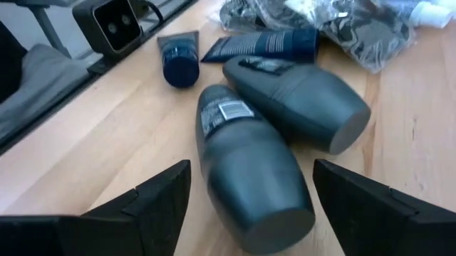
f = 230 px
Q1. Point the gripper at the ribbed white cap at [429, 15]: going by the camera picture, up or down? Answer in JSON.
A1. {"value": "up"}

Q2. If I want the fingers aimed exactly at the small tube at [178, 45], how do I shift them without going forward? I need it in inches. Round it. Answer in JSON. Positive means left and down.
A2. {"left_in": 2, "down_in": -2}

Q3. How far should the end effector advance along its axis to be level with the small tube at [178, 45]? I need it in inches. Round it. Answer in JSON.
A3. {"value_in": 4}

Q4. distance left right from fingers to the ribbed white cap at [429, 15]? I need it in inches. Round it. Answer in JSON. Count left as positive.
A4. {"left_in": -7}

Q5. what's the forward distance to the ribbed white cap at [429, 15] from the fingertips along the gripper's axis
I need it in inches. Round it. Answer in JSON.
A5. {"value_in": 6}

